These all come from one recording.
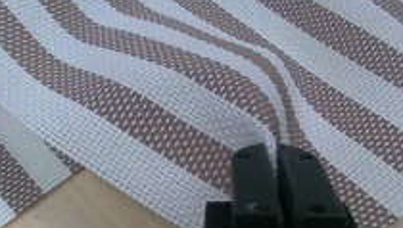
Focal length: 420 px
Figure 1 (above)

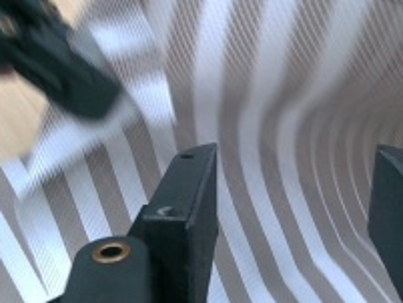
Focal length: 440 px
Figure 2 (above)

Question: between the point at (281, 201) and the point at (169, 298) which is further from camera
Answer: the point at (281, 201)

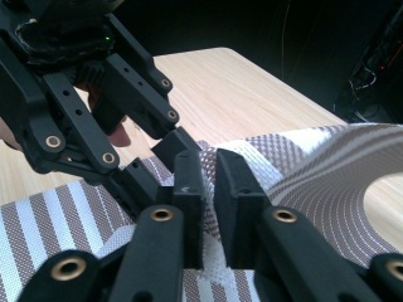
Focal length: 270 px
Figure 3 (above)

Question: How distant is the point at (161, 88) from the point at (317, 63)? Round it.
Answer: 146cm

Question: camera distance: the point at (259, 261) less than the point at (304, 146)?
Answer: yes

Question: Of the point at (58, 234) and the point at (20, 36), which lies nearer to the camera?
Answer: the point at (20, 36)

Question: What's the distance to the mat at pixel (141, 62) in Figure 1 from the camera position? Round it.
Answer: 16cm

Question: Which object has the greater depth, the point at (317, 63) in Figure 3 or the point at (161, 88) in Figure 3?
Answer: the point at (317, 63) in Figure 3

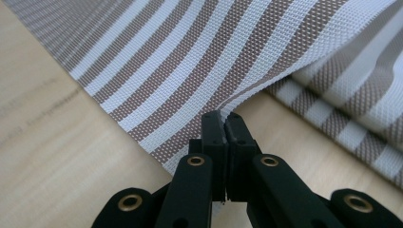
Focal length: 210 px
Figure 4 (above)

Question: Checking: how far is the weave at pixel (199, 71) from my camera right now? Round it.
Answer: 15cm

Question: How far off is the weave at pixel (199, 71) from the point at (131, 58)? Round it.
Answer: 6cm

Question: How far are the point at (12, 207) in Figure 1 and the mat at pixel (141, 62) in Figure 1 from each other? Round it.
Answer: 7cm

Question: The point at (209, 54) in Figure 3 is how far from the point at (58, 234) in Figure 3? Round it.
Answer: 49cm

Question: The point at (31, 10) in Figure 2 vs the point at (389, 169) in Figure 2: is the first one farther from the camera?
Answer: yes

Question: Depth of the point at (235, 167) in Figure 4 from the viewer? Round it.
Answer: 8cm

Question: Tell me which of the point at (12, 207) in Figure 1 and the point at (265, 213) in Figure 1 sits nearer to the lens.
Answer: the point at (265, 213) in Figure 1

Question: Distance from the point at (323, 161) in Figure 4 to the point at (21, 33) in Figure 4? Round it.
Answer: 27cm

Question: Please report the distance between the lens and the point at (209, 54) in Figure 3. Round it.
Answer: 60cm

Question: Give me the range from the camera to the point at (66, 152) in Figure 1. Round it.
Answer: 15cm

